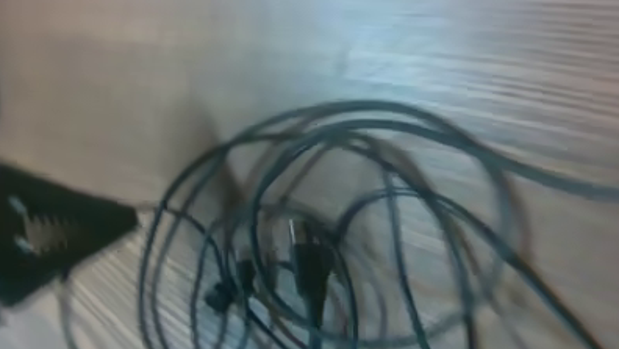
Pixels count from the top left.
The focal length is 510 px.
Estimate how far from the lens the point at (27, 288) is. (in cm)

23.7 cm

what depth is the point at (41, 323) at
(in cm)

47.7 cm

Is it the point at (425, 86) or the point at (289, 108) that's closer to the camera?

the point at (425, 86)

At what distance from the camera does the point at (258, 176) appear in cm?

28.3 cm

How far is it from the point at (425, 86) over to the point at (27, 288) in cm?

20.9 cm

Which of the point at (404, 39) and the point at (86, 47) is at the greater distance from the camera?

the point at (86, 47)

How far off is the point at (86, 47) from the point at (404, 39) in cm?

28.4 cm

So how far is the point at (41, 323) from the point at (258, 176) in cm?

33.8 cm

